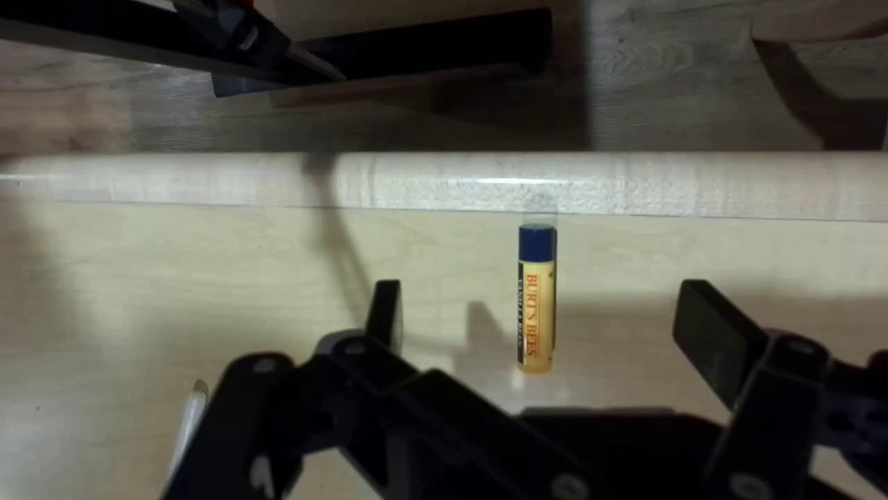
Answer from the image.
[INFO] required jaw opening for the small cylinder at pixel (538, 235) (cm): 1.7
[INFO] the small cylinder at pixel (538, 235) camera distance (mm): 229
